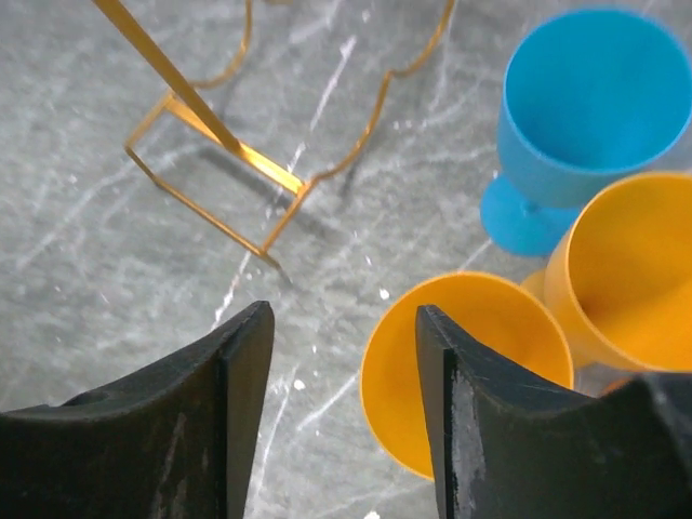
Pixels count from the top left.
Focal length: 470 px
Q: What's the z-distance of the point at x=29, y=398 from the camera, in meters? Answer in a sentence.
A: The range from the camera to the point at x=29, y=398 is 0.391 meters.
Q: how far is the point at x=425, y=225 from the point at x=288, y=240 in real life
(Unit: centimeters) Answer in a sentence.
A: In the real scene, the point at x=288, y=240 and the point at x=425, y=225 are separated by 11.2 centimeters, point to point.
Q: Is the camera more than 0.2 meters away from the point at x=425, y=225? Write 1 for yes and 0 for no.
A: 1
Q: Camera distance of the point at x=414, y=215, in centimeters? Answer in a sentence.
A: The camera is separated from the point at x=414, y=215 by 37.3 centimeters.
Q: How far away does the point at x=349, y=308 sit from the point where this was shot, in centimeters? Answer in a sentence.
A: Looking through the camera, the point at x=349, y=308 is about 36.4 centimeters away.
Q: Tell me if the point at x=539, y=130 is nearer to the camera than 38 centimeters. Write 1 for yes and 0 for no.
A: 1
